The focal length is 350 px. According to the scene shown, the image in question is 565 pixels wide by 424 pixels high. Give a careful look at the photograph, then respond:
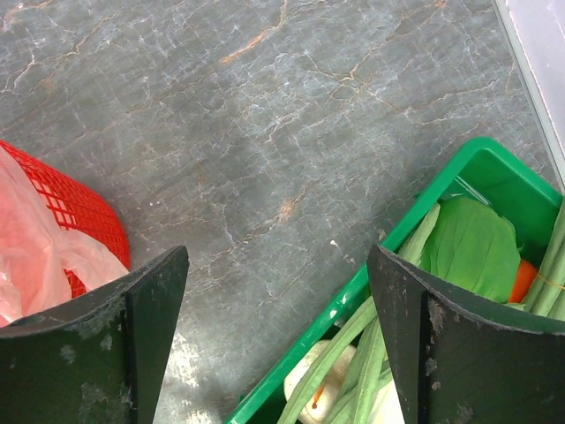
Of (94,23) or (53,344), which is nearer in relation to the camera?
(53,344)

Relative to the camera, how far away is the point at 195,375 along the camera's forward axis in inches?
12.84

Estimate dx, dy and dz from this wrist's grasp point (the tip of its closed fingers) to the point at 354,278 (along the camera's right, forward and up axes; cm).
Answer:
(6.0, 12.3, -3.4)

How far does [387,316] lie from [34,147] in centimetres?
38.3

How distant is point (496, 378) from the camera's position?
0.06 m

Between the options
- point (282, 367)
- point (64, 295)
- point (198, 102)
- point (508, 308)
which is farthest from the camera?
point (198, 102)

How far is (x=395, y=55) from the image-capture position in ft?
1.16

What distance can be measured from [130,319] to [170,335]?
1.55 inches

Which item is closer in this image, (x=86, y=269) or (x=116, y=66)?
(x=86, y=269)

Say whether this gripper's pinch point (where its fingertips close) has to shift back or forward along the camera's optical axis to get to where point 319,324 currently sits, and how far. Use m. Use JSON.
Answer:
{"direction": "forward", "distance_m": 0.120}

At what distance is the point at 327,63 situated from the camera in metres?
0.35

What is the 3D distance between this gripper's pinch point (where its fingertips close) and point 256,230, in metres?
0.19

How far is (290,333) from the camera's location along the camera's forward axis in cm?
32.9

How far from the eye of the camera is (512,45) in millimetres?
355

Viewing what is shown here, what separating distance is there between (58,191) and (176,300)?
6.21 inches

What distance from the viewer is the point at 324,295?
1.087ft

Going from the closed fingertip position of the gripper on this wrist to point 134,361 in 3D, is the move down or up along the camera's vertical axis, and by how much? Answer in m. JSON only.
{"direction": "down", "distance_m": 0.024}

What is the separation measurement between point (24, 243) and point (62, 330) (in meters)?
0.10

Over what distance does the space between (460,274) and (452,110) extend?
18.1 centimetres

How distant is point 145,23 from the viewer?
14.26 inches

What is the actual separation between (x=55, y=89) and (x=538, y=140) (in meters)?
0.50

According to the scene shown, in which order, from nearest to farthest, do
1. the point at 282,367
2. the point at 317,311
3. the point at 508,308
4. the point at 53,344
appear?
the point at 53,344
the point at 508,308
the point at 282,367
the point at 317,311

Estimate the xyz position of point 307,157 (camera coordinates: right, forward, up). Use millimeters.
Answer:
(27, 345, 55)

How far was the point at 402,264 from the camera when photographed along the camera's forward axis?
0.390 feet

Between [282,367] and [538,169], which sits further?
[538,169]

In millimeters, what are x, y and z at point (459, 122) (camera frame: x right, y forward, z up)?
(180, 346, 91)

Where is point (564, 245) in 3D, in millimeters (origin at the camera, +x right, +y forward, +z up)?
(212, 255, -24)
